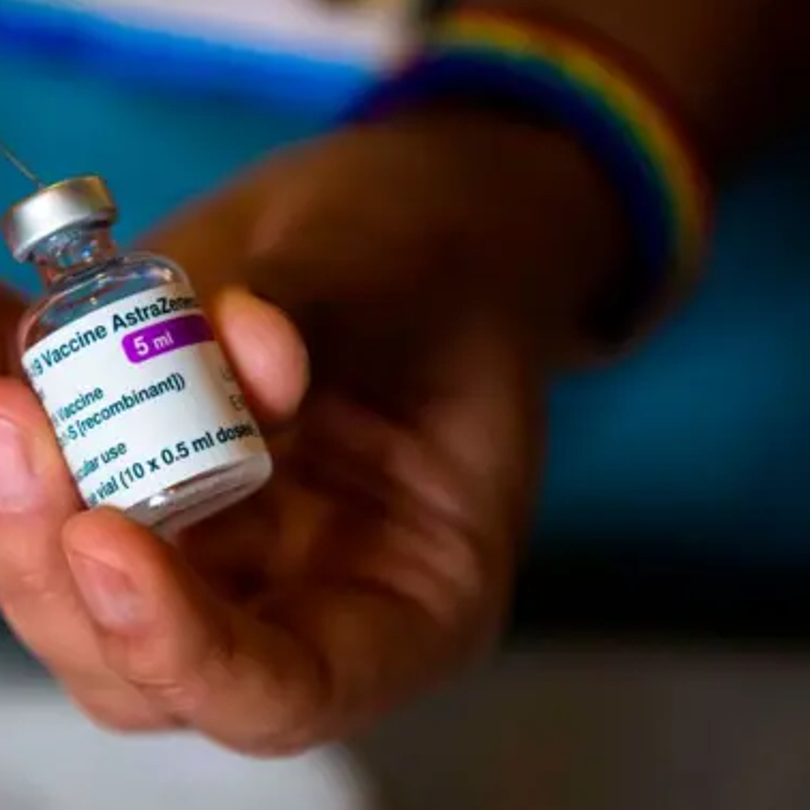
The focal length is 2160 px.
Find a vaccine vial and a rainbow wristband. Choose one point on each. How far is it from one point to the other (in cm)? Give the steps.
Vaccine vial: at (131, 369), depth: about 25.0 cm
Rainbow wristband: at (586, 114), depth: about 35.1 cm
Gap across the image: about 8.5 cm
Depth gap = 35.1 - 25.0 = 10.1 cm
Straight-line distance = sqrt(gap across the image^2 + depth gap^2) = sqrt(8.5^2 + 10.1^2) = 13.2 cm
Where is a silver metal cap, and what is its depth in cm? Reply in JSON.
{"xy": [56, 213], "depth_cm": 25.9}
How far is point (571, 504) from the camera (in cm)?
38.1
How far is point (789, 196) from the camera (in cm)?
39.1
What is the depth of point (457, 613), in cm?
28.7
